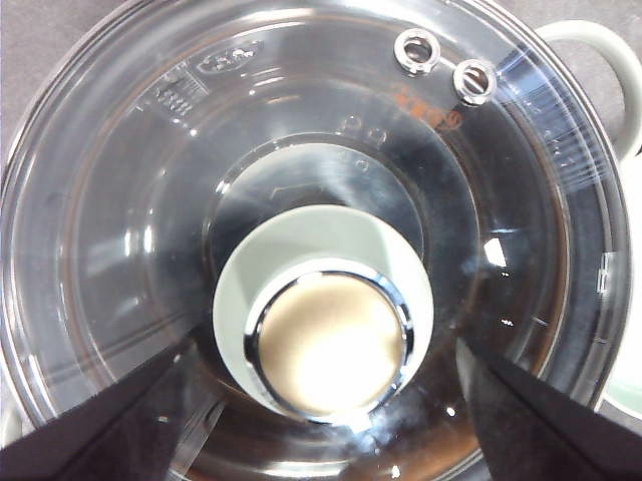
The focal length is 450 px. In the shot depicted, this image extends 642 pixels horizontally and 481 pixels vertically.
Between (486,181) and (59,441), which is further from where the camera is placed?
(486,181)

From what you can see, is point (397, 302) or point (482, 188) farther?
point (482, 188)

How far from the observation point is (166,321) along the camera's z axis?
25.5cm

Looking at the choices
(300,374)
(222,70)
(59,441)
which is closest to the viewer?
(59,441)

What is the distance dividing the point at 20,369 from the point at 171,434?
10.5cm

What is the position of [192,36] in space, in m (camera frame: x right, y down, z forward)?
(-0.051, -0.074, 0.166)

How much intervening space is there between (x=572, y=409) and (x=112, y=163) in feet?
0.606

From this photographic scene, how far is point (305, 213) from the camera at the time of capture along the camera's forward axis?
0.443ft

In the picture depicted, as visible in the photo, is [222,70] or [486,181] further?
[486,181]

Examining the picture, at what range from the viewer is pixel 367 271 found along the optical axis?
0.118m

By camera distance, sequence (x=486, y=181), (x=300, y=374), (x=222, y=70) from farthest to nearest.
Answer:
1. (x=486, y=181)
2. (x=222, y=70)
3. (x=300, y=374)

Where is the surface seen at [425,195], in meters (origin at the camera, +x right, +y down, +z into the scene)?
(0.054, -0.026, 0.267)

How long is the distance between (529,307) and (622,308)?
1.63 inches

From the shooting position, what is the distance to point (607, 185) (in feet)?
0.591

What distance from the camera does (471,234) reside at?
0.860ft

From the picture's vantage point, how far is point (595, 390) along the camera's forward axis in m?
0.189

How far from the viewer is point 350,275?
0.386ft

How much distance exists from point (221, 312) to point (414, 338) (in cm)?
6.0

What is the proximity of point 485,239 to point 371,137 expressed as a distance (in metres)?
0.086

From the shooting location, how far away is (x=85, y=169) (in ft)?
0.595

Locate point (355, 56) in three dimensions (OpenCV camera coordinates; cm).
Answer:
(0.8, -7.2, 17.9)

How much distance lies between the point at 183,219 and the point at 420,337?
162 mm

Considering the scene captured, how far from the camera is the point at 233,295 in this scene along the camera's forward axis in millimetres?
135
